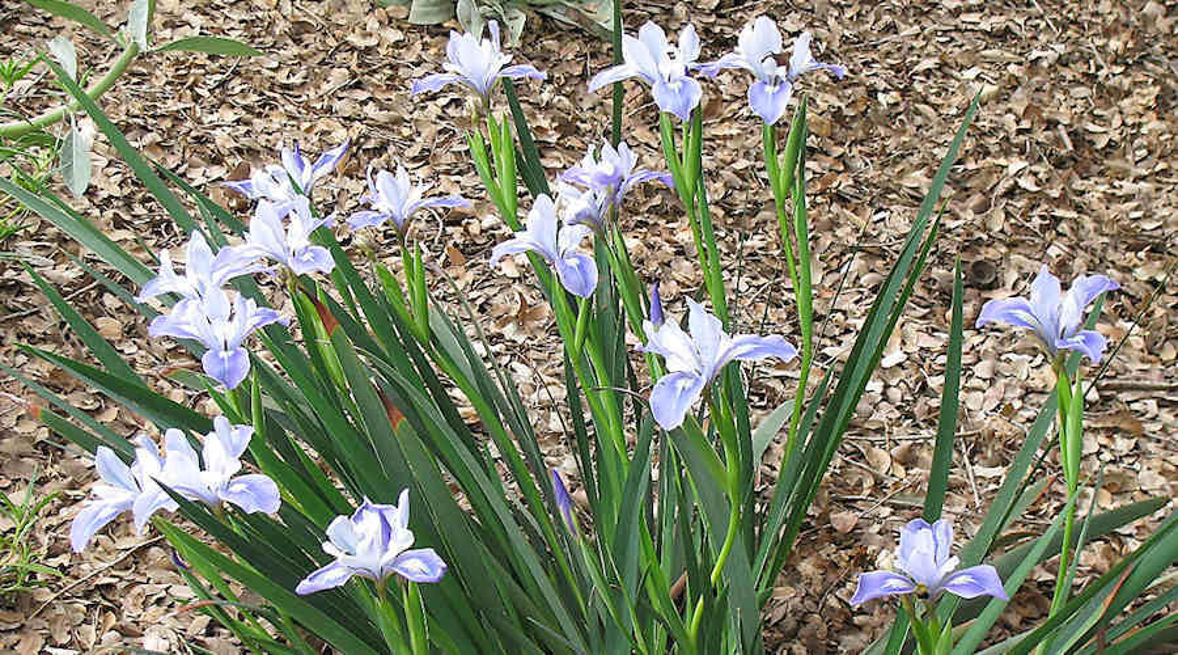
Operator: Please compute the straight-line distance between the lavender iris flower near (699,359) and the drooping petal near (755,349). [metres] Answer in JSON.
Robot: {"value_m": 0.032}
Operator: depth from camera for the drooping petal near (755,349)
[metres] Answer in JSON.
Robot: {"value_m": 0.883}
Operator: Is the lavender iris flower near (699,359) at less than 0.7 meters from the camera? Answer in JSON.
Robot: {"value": false}
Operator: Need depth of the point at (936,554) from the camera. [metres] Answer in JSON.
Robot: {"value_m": 0.880}
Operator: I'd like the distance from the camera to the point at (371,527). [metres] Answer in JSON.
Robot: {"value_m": 0.866}
